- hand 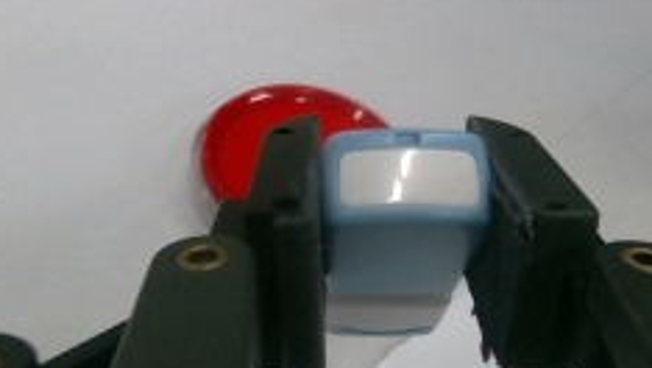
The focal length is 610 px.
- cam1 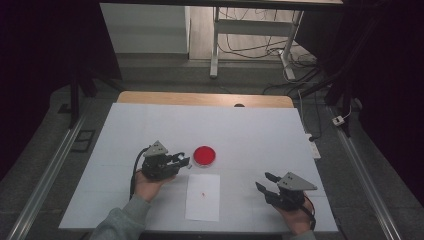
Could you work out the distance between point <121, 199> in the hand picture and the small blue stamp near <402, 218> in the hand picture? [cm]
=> 13.0 centimeters.
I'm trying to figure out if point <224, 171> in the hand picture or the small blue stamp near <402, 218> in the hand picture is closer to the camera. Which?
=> The small blue stamp near <402, 218> in the hand picture.
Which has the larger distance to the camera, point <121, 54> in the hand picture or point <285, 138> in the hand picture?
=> Point <121, 54> in the hand picture.
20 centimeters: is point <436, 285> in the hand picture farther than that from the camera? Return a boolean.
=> False
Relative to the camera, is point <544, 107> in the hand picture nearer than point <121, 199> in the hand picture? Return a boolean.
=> False
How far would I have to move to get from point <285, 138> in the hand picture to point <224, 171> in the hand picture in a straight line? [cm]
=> 9.8 centimeters.
